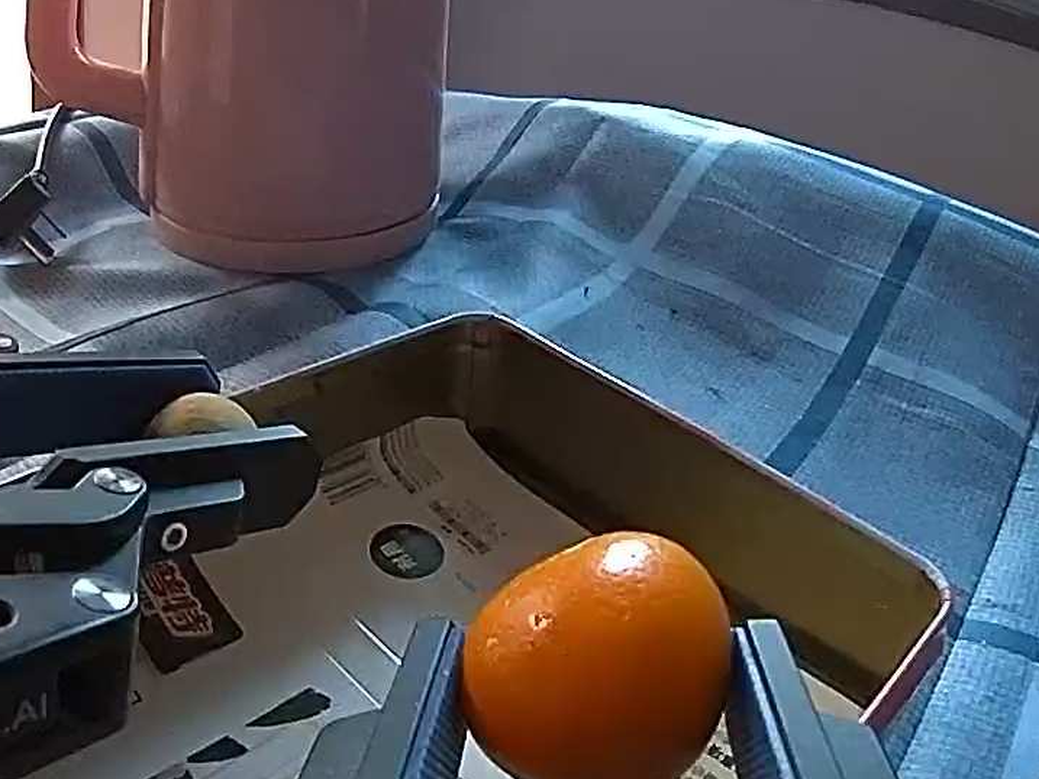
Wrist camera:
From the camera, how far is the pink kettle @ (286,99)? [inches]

Approximately 12.8 inches.

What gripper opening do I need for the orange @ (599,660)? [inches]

Just about 1.4 inches.

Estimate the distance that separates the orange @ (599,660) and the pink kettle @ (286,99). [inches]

It's about 11.7 inches.

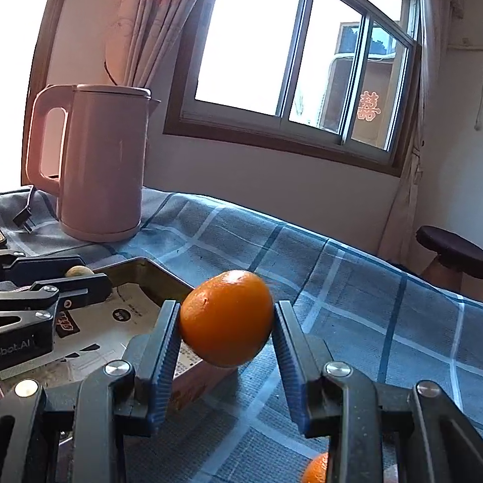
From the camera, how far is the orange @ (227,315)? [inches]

Approximately 4.0 inches.

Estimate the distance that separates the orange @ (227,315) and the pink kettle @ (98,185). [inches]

It's about 14.9 inches.

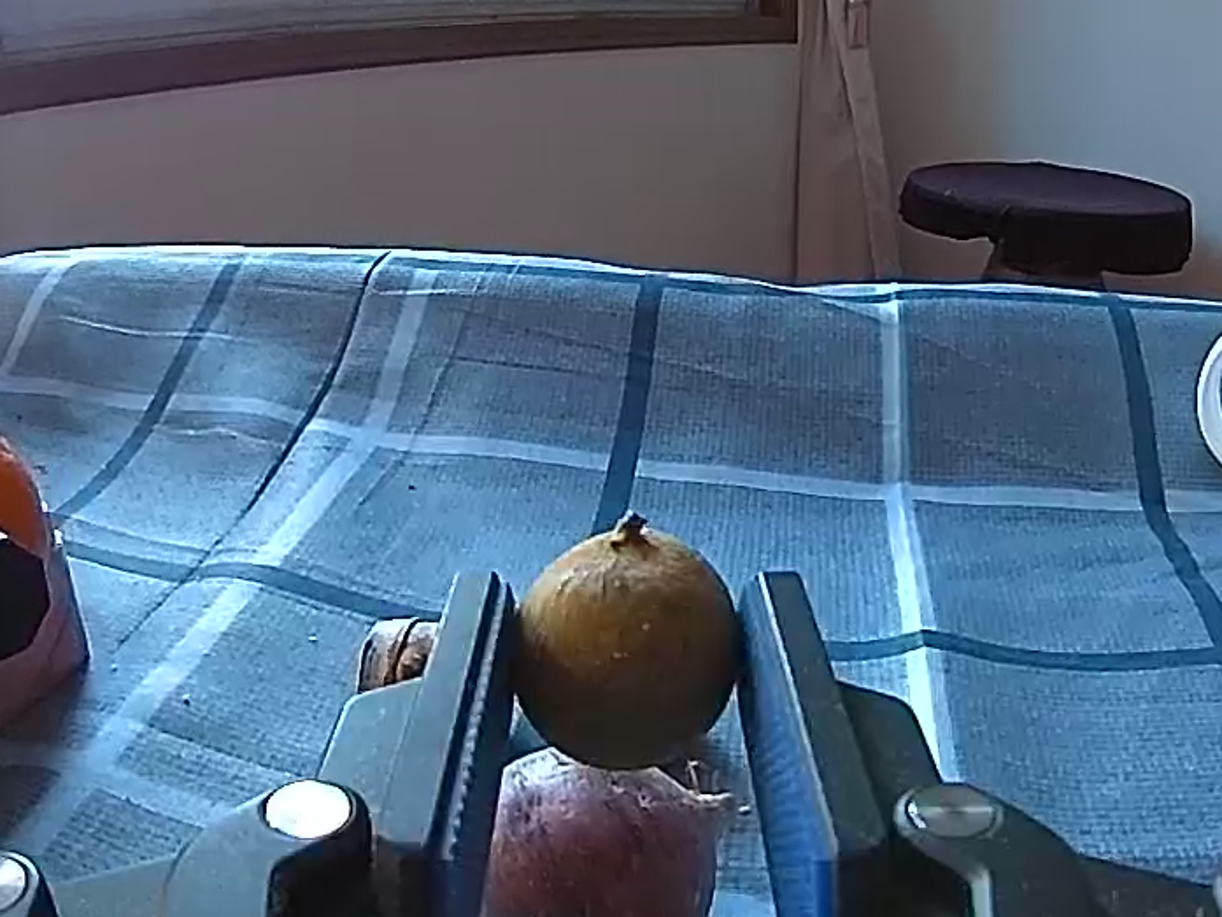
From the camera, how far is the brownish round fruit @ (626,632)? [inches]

Approximately 4.3 inches.

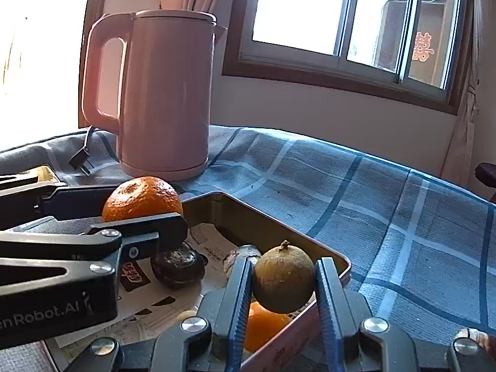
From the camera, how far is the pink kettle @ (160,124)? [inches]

Approximately 14.7 inches.

